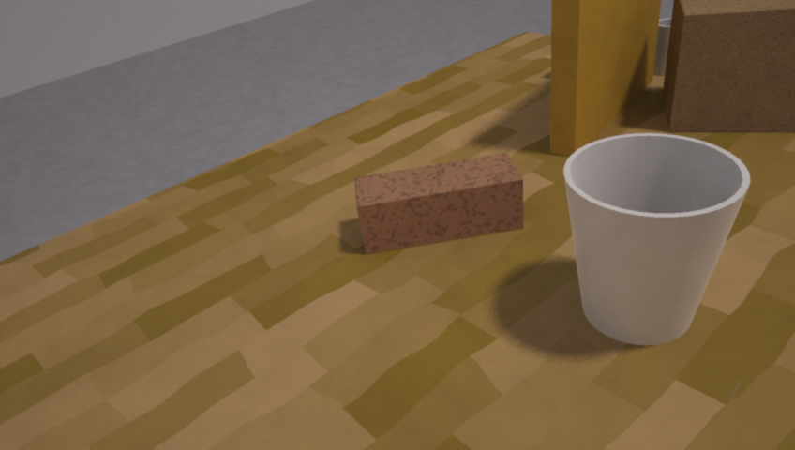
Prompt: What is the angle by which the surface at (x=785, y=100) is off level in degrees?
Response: 90°

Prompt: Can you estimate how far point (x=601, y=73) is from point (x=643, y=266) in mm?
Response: 271mm

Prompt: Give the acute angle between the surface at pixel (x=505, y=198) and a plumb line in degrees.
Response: 0°

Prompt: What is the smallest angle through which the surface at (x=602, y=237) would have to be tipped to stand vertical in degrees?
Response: 8°

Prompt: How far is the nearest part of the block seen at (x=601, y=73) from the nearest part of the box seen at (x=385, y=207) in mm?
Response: 84mm

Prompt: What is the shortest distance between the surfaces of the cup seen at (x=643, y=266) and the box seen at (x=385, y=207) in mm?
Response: 69mm

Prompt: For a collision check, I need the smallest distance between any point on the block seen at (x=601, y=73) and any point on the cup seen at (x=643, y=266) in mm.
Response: 150mm

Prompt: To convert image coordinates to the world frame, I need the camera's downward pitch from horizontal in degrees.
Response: 33°

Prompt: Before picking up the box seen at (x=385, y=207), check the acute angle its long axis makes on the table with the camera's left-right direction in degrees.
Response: 5°

